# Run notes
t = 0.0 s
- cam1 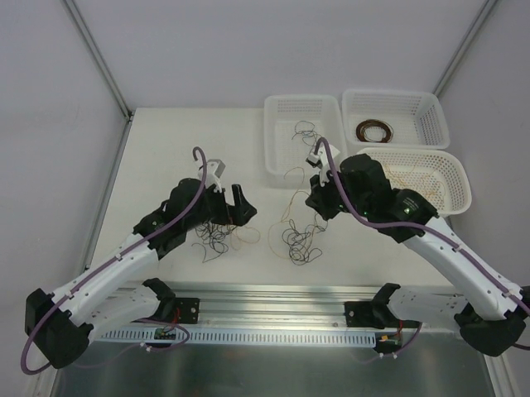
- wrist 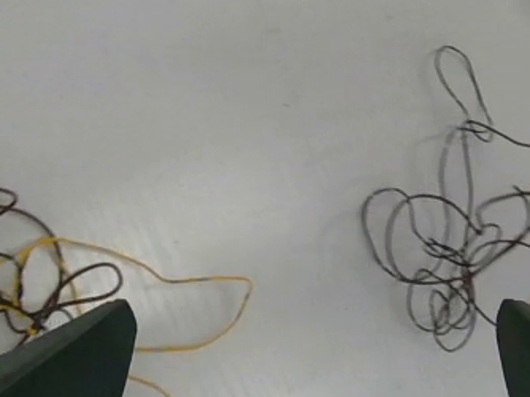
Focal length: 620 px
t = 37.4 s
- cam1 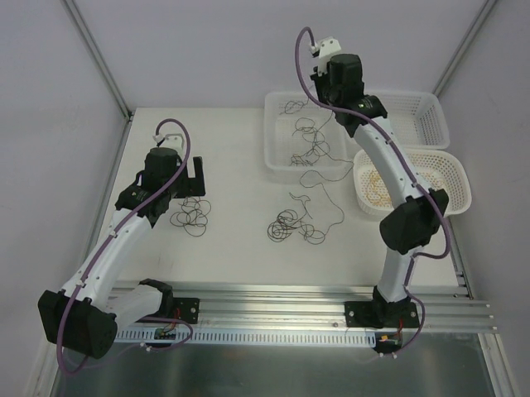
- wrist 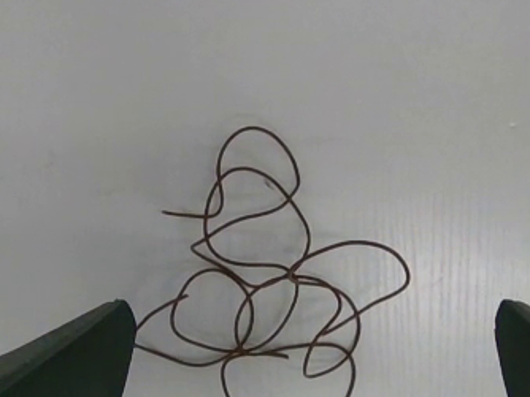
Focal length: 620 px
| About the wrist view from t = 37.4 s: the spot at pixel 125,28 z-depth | 34 cm. |
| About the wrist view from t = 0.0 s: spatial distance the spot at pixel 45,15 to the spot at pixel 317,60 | 15 cm. |
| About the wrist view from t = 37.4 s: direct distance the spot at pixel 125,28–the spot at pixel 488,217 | 22 cm. |
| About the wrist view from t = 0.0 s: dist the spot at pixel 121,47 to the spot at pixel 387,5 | 17 cm. |
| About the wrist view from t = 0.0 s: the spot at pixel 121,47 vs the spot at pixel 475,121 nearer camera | The spot at pixel 121,47. |
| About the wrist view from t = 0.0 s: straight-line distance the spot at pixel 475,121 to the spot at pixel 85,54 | 25 cm. |
